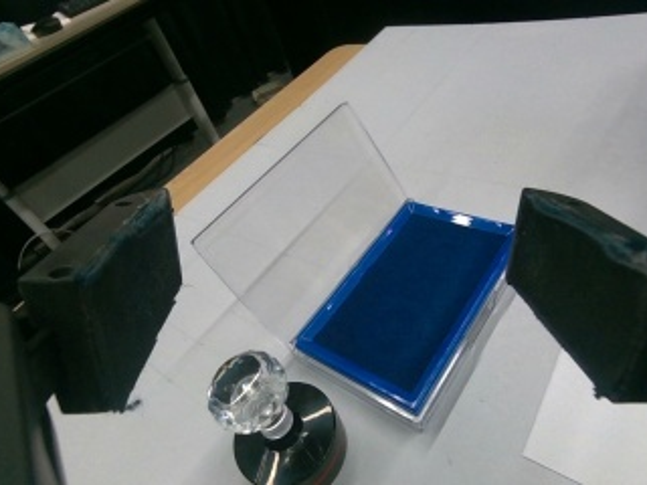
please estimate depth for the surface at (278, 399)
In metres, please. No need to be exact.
0.18 m.
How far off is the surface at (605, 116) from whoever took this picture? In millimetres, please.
342 mm.
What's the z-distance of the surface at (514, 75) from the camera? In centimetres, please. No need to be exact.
42 cm.
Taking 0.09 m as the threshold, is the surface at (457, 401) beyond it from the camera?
Yep.
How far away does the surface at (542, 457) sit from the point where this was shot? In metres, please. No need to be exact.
0.19 m.
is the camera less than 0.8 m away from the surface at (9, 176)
Nope.
